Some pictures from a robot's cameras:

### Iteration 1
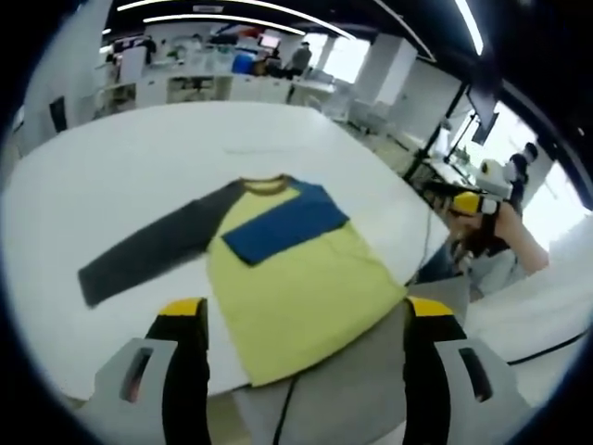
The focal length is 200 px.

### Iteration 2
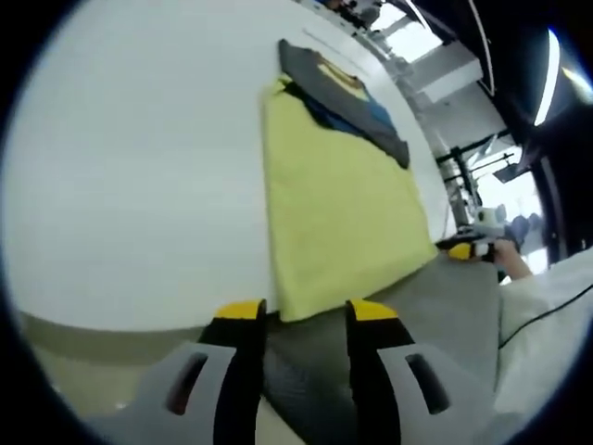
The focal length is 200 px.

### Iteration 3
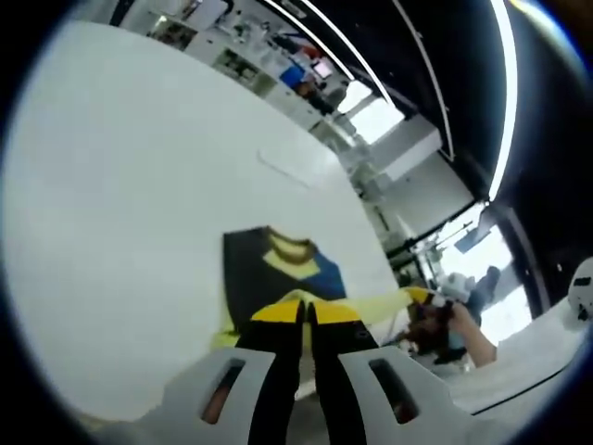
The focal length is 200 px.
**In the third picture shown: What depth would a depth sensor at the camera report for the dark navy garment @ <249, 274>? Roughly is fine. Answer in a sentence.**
In camera coordinates, the dark navy garment @ <249, 274> has a depth of 30 centimeters.

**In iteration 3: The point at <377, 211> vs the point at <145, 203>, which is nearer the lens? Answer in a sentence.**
Looking at the point at <377, 211> and the point at <145, 203>, the camera sits closer to the point at <145, 203>.

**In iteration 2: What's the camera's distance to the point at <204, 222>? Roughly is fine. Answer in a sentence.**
The range from the camera to the point at <204, 222> is 11 centimeters.

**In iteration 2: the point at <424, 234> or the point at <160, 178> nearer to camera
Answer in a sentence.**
Out of the point at <424, 234> and the point at <160, 178>, closest to the camera is the point at <160, 178>.

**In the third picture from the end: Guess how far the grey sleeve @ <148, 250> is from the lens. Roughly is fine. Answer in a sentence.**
From the lens, the grey sleeve @ <148, 250> is about 28 centimeters away.

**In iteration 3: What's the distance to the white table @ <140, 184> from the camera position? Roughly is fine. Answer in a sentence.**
The range from the camera to the white table @ <140, 184> is 22 centimeters.

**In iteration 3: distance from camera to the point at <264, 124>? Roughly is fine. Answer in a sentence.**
Along the camera's viewing axis, the point at <264, 124> is 71 centimeters out.

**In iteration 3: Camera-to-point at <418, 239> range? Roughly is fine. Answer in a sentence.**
Relative to the camera, the point at <418, 239> sits at a depth of 103 centimeters.

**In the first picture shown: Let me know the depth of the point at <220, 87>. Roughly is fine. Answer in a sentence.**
From where the picture was taken, the point at <220, 87> is about 225 centimeters away.

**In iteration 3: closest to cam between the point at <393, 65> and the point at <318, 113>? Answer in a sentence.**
Between the point at <393, 65> and the point at <318, 113>, the lens is nearest to the point at <318, 113>.

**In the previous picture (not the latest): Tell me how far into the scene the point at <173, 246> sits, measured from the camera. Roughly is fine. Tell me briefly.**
The depth of the point at <173, 246> is 10 centimeters.

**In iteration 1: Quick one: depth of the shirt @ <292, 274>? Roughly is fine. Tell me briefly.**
From the lens, the shirt @ <292, 274> is about 35 centimeters away.

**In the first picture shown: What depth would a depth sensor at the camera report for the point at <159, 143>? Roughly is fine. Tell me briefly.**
The point at <159, 143> is at a depth of 50 centimeters.

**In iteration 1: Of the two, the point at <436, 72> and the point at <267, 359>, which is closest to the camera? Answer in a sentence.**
For the point at <436, 72> versus the point at <267, 359>, closer to the camera is the point at <267, 359>.

